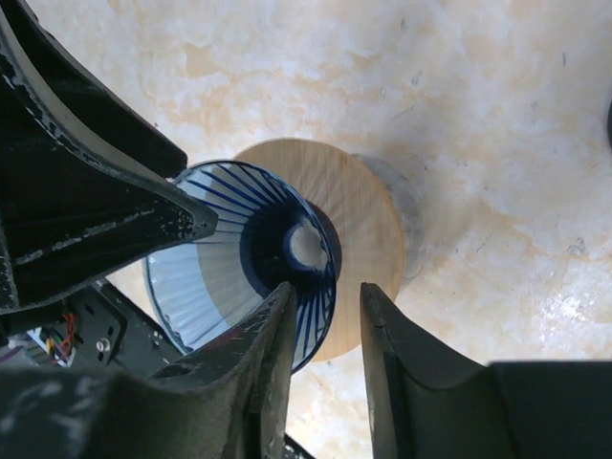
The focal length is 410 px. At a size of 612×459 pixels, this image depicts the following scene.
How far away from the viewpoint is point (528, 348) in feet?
0.885

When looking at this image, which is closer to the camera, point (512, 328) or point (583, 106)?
point (583, 106)

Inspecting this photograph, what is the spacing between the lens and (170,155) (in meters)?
0.205

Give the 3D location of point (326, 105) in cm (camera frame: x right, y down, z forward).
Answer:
(1.6, -9.4, 31.4)

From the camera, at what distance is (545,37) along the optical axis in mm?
243

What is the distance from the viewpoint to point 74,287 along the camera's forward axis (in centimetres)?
15.5

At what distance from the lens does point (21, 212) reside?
13.3 centimetres

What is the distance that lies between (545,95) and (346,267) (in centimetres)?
17.1

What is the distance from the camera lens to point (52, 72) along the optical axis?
0.156 m

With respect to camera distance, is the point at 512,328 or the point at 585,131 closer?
the point at 585,131

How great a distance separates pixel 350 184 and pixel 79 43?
1.196 feet

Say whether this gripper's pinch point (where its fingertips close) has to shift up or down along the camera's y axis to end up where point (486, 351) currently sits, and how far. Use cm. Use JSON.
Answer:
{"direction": "down", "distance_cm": 6.5}

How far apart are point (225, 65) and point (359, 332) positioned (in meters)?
0.254

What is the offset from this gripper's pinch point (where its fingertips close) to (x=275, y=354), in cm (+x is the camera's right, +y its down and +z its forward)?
(-1.5, 0.6, -5.8)

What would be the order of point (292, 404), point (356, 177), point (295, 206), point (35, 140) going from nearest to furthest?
1. point (35, 140)
2. point (356, 177)
3. point (295, 206)
4. point (292, 404)

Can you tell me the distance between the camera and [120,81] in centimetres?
40.4

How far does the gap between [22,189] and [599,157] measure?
287 mm

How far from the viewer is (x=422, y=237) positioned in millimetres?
294

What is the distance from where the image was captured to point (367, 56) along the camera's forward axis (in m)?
0.295

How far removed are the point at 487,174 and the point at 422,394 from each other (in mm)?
256

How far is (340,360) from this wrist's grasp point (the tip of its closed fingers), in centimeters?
20.7

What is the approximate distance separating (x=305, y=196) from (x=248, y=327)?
0.118 metres

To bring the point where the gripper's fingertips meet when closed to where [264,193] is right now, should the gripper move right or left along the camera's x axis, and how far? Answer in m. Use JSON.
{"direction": "left", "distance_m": 0.028}

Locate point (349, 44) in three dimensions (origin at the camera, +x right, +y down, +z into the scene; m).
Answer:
(0.032, -0.135, 0.300)

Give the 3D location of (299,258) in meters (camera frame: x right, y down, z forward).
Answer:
(-0.003, 0.017, 0.242)

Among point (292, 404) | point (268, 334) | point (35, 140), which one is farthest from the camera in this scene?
point (292, 404)
